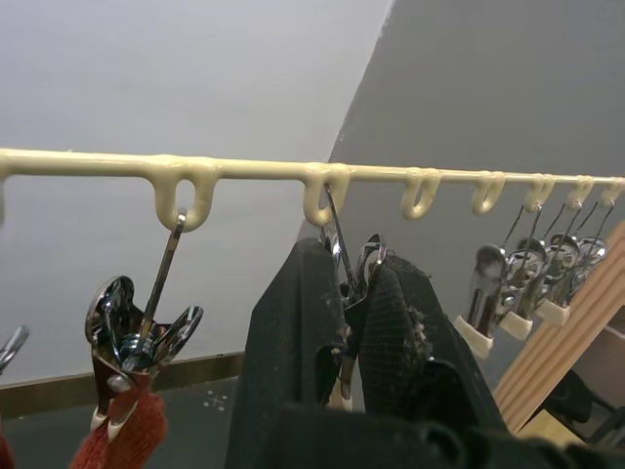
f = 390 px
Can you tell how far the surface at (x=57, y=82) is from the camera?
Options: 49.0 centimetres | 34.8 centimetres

49.0 centimetres

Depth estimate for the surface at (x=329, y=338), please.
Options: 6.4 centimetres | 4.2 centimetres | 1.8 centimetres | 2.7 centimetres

6.4 centimetres

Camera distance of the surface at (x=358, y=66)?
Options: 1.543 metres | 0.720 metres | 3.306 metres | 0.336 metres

0.720 metres

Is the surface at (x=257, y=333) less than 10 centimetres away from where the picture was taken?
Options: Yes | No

Yes

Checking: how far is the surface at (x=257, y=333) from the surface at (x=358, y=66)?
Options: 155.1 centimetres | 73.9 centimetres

73.9 centimetres

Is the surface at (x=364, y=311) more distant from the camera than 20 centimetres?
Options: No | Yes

No

